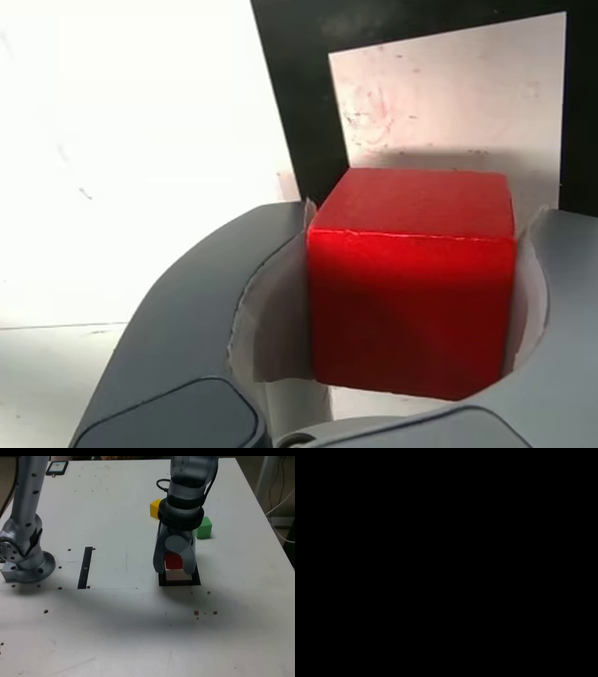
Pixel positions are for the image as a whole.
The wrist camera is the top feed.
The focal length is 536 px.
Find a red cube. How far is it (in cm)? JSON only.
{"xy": [409, 299], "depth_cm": 10.6}
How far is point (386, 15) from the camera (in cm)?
13.9
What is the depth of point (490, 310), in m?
0.103
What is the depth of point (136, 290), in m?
0.211
